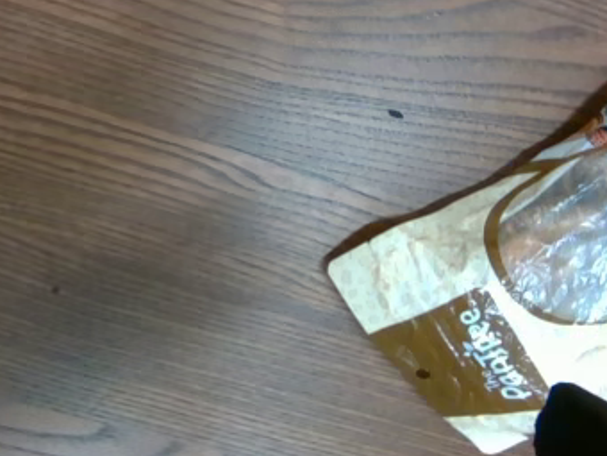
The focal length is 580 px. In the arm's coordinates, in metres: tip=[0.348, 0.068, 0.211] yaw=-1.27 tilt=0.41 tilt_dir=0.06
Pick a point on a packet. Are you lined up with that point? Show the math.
Packet: at (573, 279)
Spot straight below the gripper: (214, 244)
Gap right in the image ≈ 0.173 m
Gap up in the image ≈ -0.012 m
Image right, in the arm's axes = (cos(yaw), sin(yaw)) = (cos(-1.27), sin(-1.27)) = (0.296, -0.955)
Image up, in the arm's axes = (-sin(yaw), cos(yaw)) = (0.955, 0.296)
Move = gap right × image right + gap up × image up = 0.173 × (0.296, -0.955) + (-0.012) × (0.955, 0.296) = (0.040, -0.169) m
Target = tip + move = (0.348, 0.068) + (0.040, -0.169) = (0.388, -0.101) m
Distance to move = √(0.040² + (-0.169)²) = 0.174 m
Lined up (within 0.02 m)? 0.174 ≥ 0.02, so no
